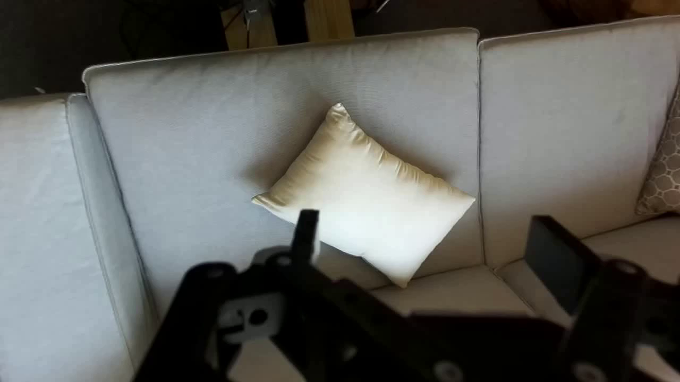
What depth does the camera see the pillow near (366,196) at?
That's 807 millimeters.

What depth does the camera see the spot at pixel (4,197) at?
That's 687 millimeters.

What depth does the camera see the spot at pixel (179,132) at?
That's 822 millimeters.

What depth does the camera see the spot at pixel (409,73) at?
That's 918 millimeters.

